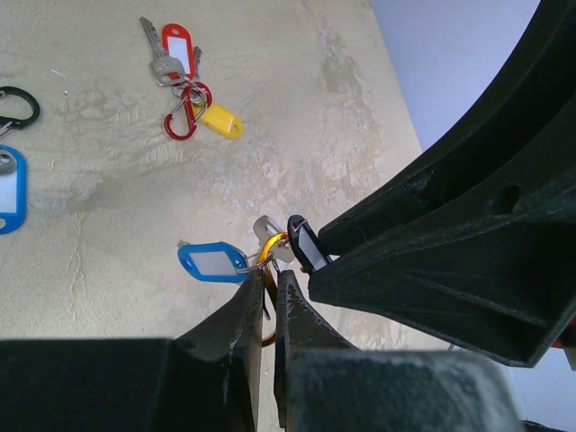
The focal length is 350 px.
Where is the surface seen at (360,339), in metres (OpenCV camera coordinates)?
(0.072, 0.128, 0.371)

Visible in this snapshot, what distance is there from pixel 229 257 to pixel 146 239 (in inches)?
3.91

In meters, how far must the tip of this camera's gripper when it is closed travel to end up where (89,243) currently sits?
0.13

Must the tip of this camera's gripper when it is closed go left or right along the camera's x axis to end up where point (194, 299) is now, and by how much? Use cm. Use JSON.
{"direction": "left", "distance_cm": 6.2}

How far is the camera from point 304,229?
0.15m

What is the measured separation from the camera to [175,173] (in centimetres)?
25.8

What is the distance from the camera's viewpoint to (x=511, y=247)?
103 millimetres

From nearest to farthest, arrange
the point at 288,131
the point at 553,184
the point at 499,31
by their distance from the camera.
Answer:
1. the point at 553,184
2. the point at 288,131
3. the point at 499,31

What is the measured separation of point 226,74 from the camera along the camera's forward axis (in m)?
0.31

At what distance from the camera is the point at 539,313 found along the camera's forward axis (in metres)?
0.10

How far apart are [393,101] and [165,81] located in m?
0.35

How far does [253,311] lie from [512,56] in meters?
0.11

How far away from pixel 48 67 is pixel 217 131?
11.9 cm

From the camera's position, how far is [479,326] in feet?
0.40

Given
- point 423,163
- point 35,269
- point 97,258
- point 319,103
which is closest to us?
point 423,163

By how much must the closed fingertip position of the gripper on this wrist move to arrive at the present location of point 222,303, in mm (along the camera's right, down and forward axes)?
(-45, 40, 119)

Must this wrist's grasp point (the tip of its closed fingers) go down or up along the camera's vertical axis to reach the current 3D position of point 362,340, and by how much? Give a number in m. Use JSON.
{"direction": "down", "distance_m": 0.105}

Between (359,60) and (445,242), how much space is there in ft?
1.39

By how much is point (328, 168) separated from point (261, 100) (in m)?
0.10

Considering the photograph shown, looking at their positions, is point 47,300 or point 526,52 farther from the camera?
point 47,300

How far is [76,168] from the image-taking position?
214 millimetres

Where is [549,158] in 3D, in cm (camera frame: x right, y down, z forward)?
(6.0, -1.4, 8.1)

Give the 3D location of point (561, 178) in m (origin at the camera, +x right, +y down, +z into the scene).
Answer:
(0.059, -0.009, 0.076)

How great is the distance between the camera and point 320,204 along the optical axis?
14.28 inches

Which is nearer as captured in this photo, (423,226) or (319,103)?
(423,226)

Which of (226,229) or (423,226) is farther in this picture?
(226,229)

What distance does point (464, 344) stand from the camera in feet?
0.40
